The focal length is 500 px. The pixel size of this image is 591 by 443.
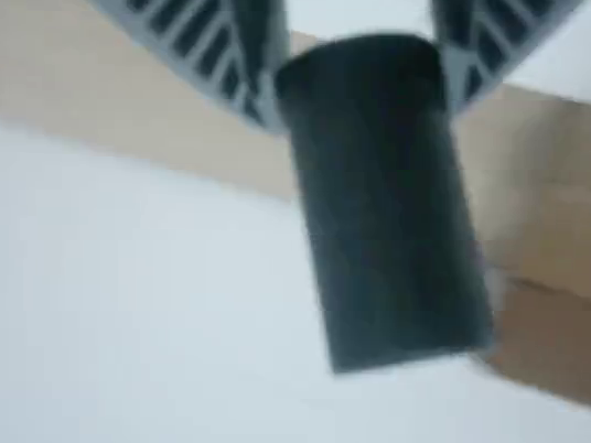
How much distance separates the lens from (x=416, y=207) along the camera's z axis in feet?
0.31

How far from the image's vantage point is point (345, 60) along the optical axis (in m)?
0.10

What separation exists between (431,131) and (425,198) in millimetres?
14

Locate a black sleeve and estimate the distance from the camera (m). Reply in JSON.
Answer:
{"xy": [386, 206], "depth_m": 0.093}

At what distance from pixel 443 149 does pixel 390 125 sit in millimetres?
13

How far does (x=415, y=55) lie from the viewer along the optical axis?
0.321 feet

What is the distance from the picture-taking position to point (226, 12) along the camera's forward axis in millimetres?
89

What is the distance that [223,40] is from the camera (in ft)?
0.32

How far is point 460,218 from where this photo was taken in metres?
0.10

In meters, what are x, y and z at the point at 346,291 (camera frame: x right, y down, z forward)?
(0.010, 0.013, 0.095)

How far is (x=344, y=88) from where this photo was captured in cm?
9.6

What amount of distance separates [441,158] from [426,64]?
0.02 metres

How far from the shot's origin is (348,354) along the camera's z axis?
9.3 cm

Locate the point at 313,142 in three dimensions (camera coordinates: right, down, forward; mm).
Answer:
(4, -16, 100)

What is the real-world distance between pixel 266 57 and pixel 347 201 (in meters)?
0.04
